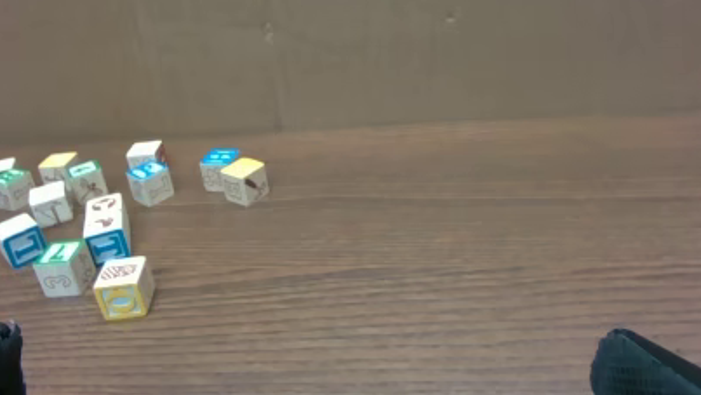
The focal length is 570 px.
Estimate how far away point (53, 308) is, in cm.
41.1
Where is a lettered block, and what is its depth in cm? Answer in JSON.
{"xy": [148, 178], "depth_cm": 52.2}
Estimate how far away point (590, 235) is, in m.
0.408
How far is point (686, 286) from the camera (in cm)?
35.0
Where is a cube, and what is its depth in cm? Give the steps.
Position in the image: (63, 267)
Edge pixels: (61, 241), (67, 295)
Size in the image = sqrt((67 - 61)**2 + (295 - 241)**2) = 54 px
Physical size ~ 4.0 cm
Distance from the camera = focal length * physical size / size in the image = 570 * 4.0 / 54 = 42.2 cm
